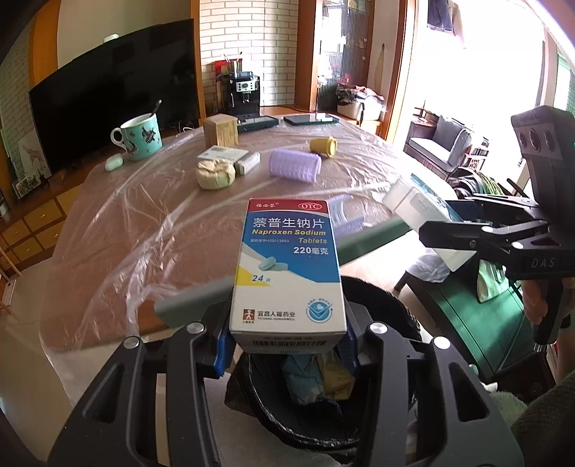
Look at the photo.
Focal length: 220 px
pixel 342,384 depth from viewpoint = 13 inches.
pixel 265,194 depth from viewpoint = 11 inches.
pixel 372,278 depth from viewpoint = 44 inches.
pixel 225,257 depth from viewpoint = 8 inches.
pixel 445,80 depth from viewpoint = 69 inches.
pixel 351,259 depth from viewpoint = 9 inches.
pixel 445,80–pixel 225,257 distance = 130 inches.
